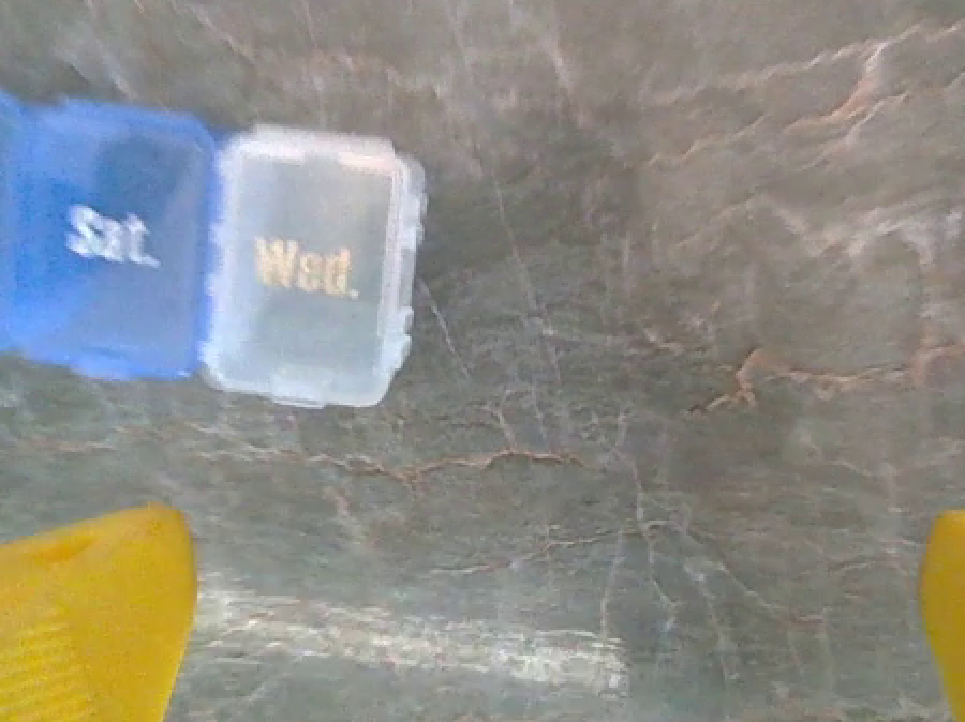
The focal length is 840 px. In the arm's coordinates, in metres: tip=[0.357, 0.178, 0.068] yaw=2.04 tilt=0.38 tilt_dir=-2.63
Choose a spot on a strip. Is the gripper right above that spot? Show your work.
Strip: pixel (140, 245)
Going straight down, the gripper lands at: (565, 412)
Gap right in the image ≈ -0.062 m
Gap up in the image ≈ 0.032 m
Image right, in the arm's axes = (cos(yaw), sin(yaw)) = (cos(2.04), sin(2.04)) = (-0.452, 0.892)
Image up, in the arm's axes = (-sin(yaw), cos(yaw)) = (-0.892, -0.452)
Move = gap right × image right + gap up × image up = -0.062 × (-0.452, 0.892) + 0.032 × (-0.892, -0.452) = (-0.001, -0.070) m
Target = tip + move = (0.357, 0.178) + (-0.001, -0.070) = (0.356, 0.108) m
Length of the move = √((-0.001)² + (-0.070)²) = 0.070 m
Lined up (within 0.02 m)? 0.070 ≥ 0.02, so no
